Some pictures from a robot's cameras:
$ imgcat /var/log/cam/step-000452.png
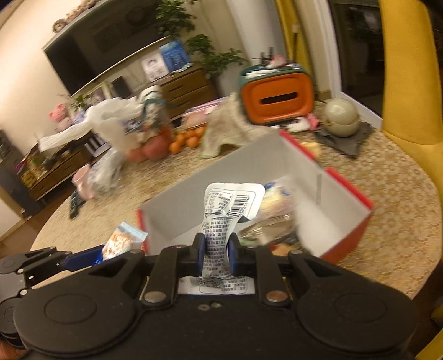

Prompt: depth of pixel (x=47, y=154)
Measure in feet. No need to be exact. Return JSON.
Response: {"result_ft": 6}

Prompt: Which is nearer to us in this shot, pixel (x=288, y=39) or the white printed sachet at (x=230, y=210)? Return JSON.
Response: {"result": "white printed sachet at (x=230, y=210)"}

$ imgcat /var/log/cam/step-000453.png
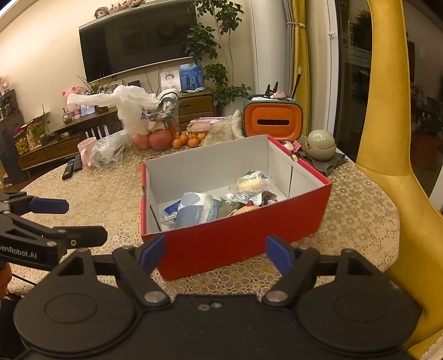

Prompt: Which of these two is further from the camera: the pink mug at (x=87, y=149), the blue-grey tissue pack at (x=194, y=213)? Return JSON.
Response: {"result": "pink mug"}

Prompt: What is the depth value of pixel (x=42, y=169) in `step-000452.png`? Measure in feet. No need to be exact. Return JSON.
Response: {"result_ft": 6}

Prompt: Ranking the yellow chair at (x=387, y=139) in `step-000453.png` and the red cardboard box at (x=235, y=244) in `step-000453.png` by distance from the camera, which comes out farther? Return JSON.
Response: {"result": "yellow chair"}

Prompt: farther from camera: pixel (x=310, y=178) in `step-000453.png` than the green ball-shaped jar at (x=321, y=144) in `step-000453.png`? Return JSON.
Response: {"result": false}

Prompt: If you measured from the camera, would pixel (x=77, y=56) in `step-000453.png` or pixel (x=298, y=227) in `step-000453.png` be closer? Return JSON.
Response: {"result": "pixel (x=298, y=227) in `step-000453.png`"}

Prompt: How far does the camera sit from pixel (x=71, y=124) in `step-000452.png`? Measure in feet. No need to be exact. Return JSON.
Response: {"result_ft": 6}

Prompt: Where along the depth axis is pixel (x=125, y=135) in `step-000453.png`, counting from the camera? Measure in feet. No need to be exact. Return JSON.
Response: {"result_ft": 2}

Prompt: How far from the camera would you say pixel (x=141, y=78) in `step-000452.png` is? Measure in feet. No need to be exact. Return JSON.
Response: {"result_ft": 6}

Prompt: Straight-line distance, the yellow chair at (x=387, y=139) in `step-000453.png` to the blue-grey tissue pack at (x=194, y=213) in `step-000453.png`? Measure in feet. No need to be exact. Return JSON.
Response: {"result_ft": 2}

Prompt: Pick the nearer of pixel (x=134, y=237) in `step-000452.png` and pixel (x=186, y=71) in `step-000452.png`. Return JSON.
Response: {"result": "pixel (x=134, y=237) in `step-000452.png`"}

